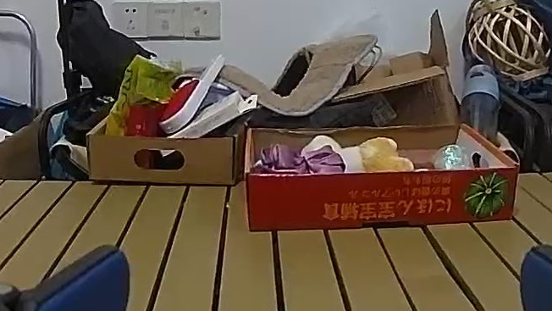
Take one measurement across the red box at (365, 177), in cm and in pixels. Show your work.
Actual size ~ 32.5 cm
Edge pixels: (246, 180), (517, 175)
Size in the image = sqrt((517 - 246)**2 + (180 - 175)**2) = 271 px
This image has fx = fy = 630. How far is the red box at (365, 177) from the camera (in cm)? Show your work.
Depth = focal length * actual size / size in the image = 630 * 32.5 / 271 = 75.6 cm
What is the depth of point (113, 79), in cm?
121.5
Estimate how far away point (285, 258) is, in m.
0.649
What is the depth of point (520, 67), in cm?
134.1
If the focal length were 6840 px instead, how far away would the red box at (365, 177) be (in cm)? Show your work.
Depth = focal length * actual size / size in the image = 6840 * 32.5 / 271 = 820.3 cm
